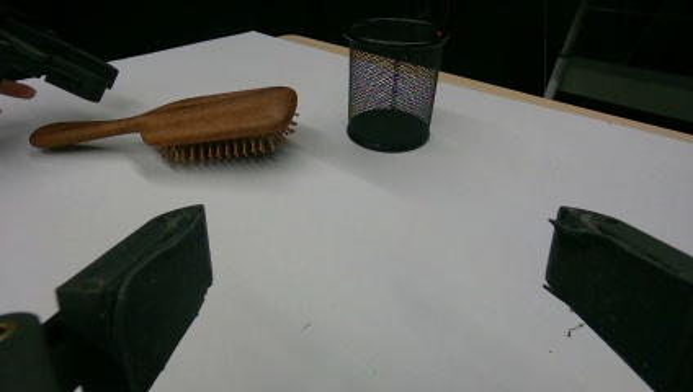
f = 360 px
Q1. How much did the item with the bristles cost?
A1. Can't tell from a photo.

Q2. How far is the hairbrush located at (188, 118) from where the picture was taken? [centimetres] No need to be exact. Leave out the unit.
A2. 28

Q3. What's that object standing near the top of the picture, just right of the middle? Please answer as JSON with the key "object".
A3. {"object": "black mesh pen cup"}

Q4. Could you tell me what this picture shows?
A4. A wooden hairbrush and a black mesh cup sit on a white tabletop, with dark gripper fingers reaching in from the bottom corners and another dark device at the upper left.

Q5. In terms of depth, which comes first from the camera: point (589, 363) or point (102, 136)?
A5. point (589, 363)

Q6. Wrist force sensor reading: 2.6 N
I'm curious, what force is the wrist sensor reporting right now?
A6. The wrist sensor is reporting a force of 2.6 N.

